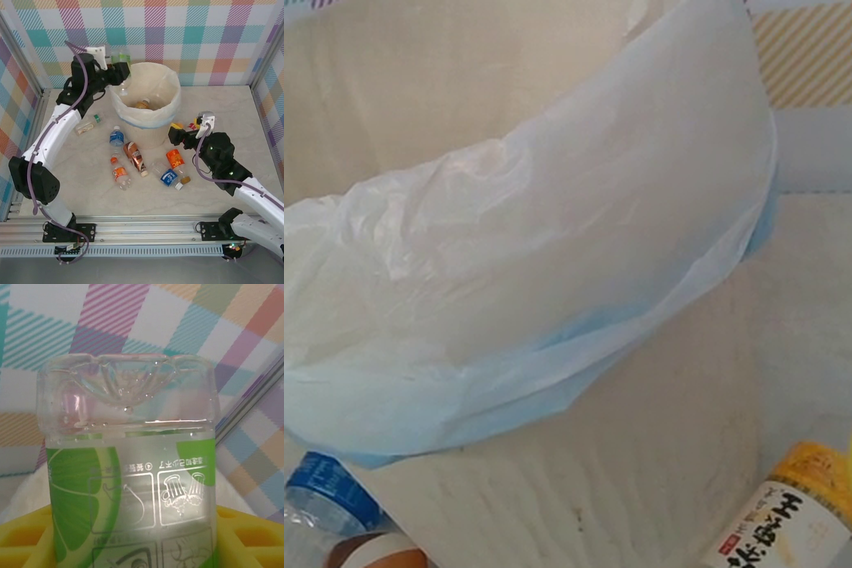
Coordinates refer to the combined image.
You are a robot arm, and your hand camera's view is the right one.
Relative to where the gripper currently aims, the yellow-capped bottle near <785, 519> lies twelve centimetres right and nineteen centimetres down.
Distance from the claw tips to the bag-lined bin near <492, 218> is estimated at seven centimetres.
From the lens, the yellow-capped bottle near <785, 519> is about twenty-nine centimetres away.
